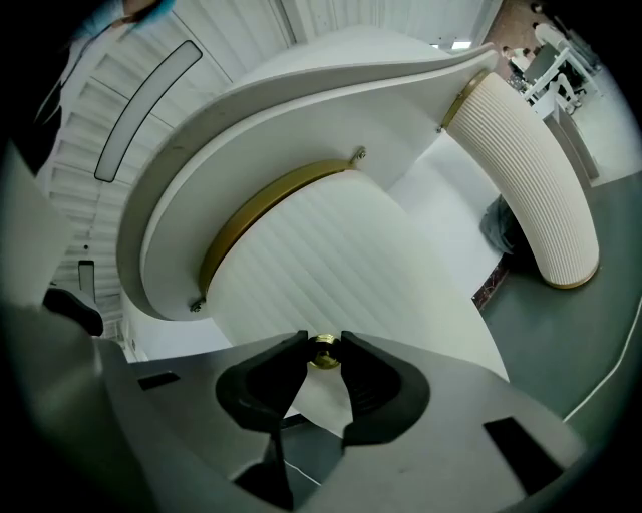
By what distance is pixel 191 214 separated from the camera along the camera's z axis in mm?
100

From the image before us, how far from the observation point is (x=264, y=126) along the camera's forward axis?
0.086m

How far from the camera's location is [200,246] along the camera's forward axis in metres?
0.136

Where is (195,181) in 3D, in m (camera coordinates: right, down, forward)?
(-0.091, -0.053, 0.082)

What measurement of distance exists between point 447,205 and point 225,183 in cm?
82.7

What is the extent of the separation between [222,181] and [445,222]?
0.801 meters

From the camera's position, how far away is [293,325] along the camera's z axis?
0.120m

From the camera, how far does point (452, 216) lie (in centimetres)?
56.4

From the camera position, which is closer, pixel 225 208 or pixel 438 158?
pixel 225 208

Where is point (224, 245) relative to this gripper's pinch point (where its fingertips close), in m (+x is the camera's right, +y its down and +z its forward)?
(-0.095, -0.064, 0.033)

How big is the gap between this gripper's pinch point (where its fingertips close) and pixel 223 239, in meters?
0.125

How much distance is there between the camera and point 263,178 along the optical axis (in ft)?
0.433

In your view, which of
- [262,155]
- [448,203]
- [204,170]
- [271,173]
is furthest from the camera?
[448,203]

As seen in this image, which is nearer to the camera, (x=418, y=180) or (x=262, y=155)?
(x=262, y=155)

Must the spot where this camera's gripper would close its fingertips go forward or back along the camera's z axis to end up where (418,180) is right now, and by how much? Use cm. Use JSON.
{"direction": "forward", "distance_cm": 49.1}

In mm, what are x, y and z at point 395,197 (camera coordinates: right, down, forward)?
(328, -268, 623)

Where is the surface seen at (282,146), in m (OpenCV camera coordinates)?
(-0.036, -0.098, 0.115)

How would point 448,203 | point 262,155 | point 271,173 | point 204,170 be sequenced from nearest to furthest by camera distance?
1. point 204,170
2. point 262,155
3. point 271,173
4. point 448,203

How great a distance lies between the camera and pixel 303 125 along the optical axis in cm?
10.8

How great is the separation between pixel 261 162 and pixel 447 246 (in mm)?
768

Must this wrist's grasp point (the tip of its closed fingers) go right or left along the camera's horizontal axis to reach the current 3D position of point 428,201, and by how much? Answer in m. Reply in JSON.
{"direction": "right", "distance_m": 0.490}

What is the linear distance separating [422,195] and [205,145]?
77.6 cm

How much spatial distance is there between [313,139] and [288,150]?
0.101ft

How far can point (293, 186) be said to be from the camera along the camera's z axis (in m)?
0.144

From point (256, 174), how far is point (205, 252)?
0.348 feet

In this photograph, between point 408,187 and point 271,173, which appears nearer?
point 271,173

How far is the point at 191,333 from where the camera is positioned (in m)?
0.795
